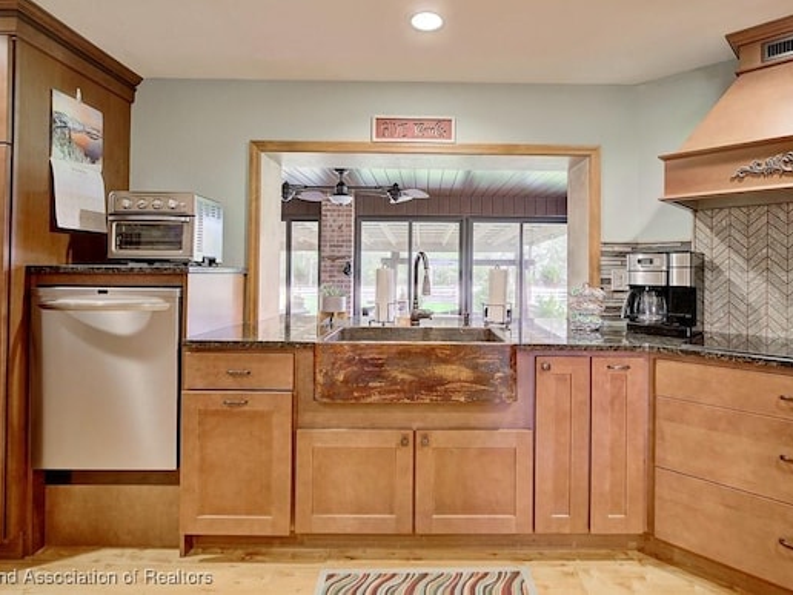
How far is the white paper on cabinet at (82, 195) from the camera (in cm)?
220.3
